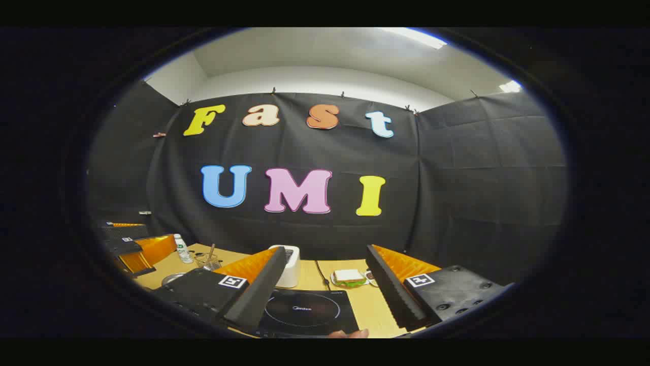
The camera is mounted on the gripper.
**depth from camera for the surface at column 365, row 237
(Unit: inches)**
It's roughly 34 in from the lens.

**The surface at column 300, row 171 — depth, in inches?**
Its depth is about 32 in.

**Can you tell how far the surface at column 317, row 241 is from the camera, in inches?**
33 in.

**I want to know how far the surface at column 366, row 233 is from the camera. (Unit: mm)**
Estimated at 866 mm.

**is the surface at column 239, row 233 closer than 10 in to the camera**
nope

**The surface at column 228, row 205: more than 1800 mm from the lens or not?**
nope

